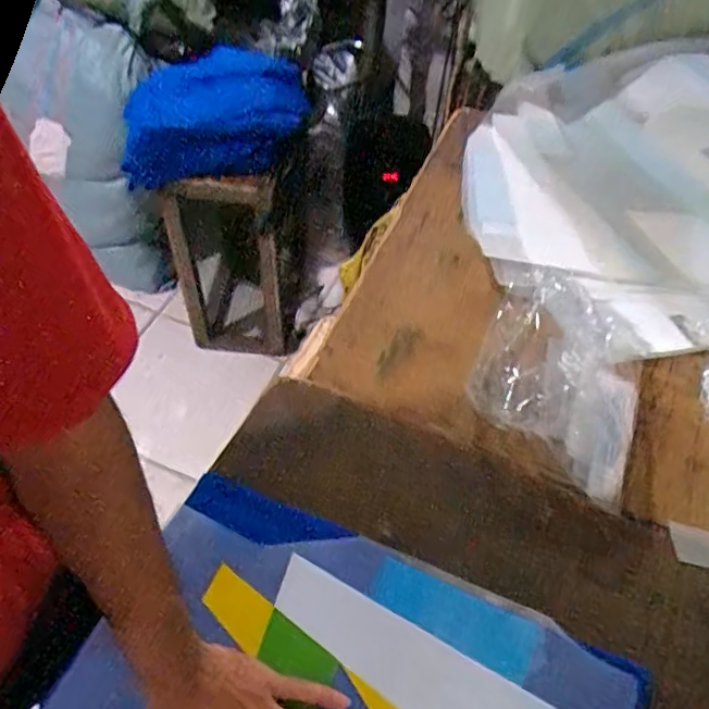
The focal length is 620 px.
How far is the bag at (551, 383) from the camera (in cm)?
71.6
